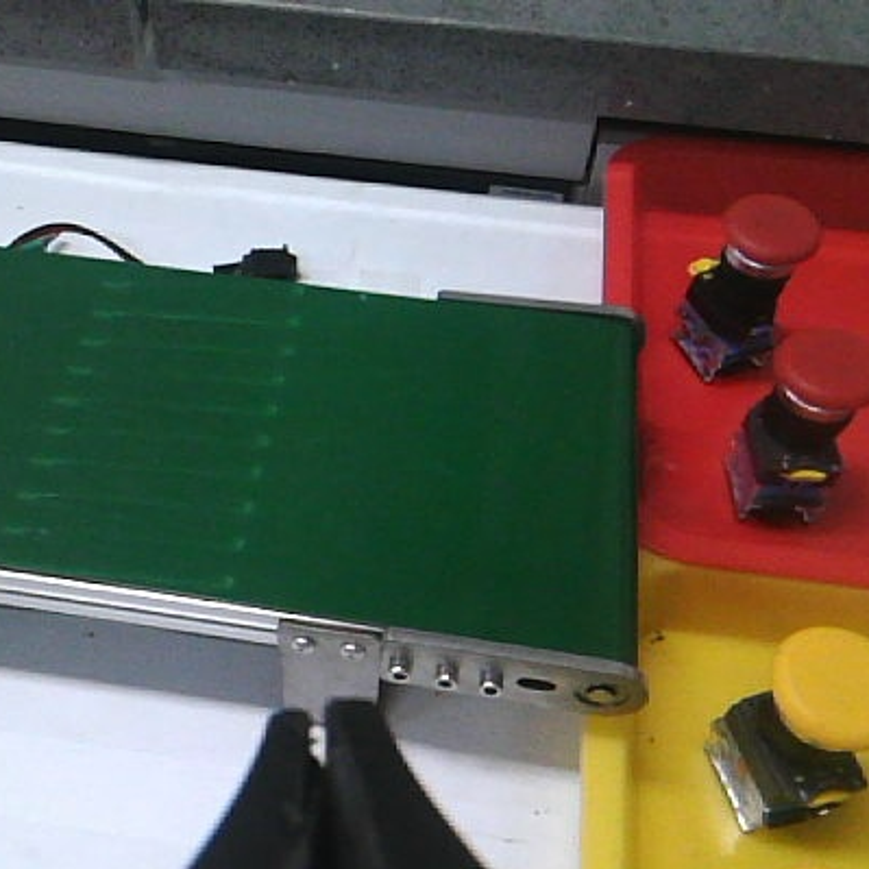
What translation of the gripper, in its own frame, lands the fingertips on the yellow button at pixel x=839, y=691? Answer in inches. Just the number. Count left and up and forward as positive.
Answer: -6, -3, 7
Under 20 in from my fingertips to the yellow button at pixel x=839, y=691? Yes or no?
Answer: Yes
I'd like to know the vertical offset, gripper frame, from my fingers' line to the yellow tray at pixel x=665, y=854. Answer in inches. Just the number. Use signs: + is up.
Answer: -6
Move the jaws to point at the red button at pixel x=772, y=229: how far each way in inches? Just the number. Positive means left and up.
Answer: -7, 1
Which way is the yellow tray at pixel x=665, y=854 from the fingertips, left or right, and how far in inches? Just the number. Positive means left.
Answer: -4
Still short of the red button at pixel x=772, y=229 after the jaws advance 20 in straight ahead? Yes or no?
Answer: No
